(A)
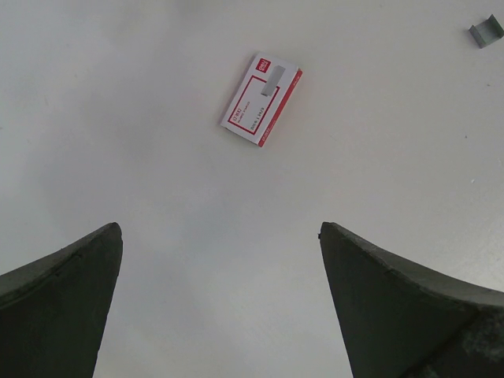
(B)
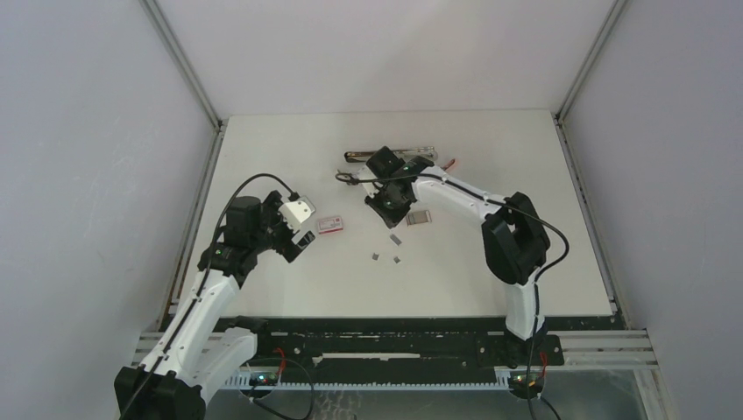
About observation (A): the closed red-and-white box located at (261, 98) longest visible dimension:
69 millimetres
